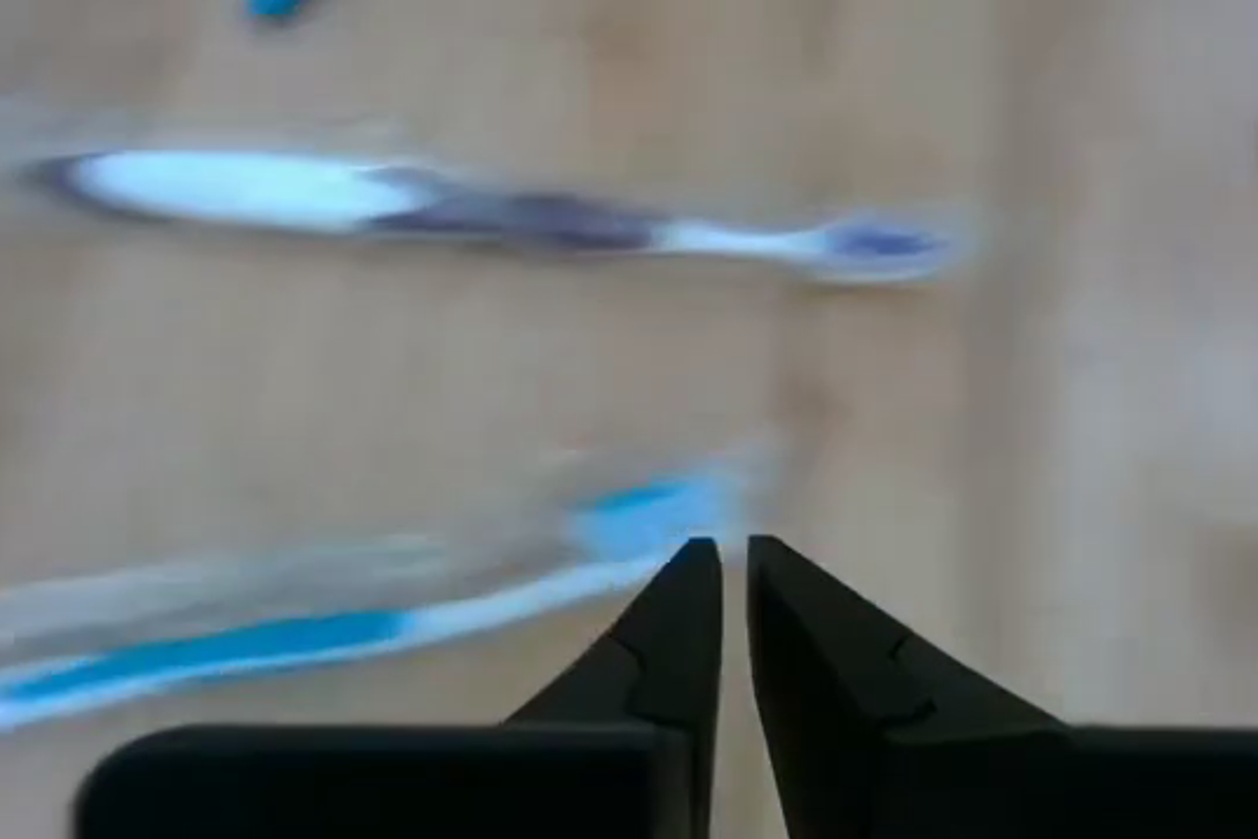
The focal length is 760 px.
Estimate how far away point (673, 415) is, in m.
0.165
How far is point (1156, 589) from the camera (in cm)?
18.3
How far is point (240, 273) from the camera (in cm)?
15.1
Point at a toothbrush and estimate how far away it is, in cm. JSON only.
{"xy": [315, 195], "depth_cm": 15.7}
